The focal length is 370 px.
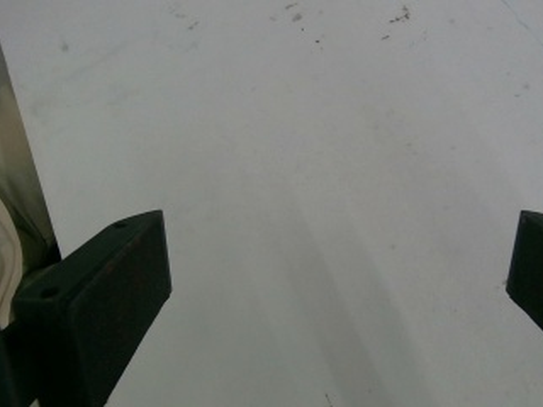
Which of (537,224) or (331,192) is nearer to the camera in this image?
(537,224)

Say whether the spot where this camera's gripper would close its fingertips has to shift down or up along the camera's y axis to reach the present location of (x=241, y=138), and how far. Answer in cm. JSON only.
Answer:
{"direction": "up", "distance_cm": 4.6}

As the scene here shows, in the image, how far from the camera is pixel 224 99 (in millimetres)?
224

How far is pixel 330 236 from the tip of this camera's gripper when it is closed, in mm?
82

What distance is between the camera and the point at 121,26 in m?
0.252

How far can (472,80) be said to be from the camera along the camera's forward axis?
0.201 metres

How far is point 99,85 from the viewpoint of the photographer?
0.795 ft

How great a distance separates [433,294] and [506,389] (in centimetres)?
5.2

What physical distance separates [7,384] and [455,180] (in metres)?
0.194

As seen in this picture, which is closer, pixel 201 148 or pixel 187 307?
pixel 187 307

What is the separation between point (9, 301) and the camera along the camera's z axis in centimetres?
34.0

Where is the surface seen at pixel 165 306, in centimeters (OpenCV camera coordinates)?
(-5.5, 5.4, 19.7)

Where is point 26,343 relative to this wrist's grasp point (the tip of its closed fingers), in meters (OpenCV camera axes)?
(-0.057, 0.013, -0.051)

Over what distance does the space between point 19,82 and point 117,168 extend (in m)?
0.100

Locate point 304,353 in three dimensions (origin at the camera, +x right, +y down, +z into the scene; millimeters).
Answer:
(17, 74, 179)

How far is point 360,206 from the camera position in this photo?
0.635 ft

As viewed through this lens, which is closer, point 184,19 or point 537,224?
point 537,224

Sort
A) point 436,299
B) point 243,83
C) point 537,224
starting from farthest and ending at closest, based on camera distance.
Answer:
point 243,83 > point 436,299 > point 537,224

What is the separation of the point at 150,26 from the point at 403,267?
0.219 m

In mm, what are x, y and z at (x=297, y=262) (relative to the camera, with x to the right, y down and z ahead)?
(14, 30, 191)

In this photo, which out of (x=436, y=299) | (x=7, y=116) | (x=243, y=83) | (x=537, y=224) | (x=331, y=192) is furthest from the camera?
(x=7, y=116)

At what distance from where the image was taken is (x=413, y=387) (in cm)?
16.7

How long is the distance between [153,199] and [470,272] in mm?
175

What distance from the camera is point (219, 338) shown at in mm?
188

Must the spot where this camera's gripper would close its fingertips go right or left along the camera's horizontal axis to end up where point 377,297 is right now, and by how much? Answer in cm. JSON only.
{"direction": "right", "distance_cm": 3.5}

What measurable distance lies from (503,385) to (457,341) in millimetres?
27

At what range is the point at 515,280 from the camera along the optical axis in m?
0.091
